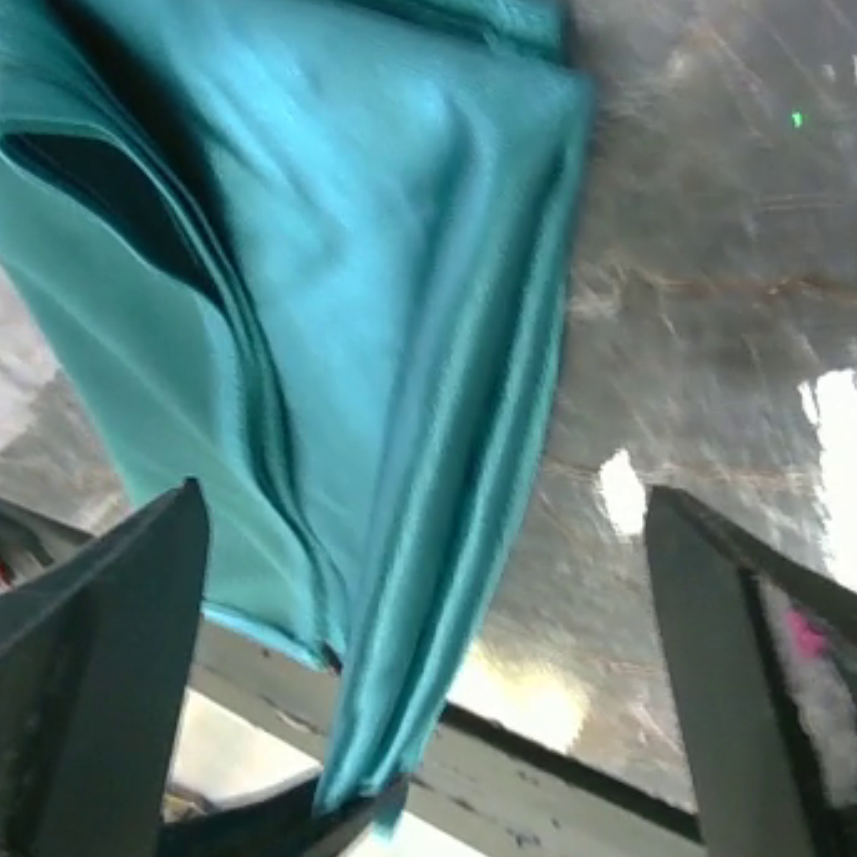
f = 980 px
- Is the target, the napkin at x=267, y=200, left or right of where the fingers are?
- Left
- Teleop check — nudging the hand 10 cm forward, would it still be short of the napkin at x=267, y=200? (yes/no)
- No
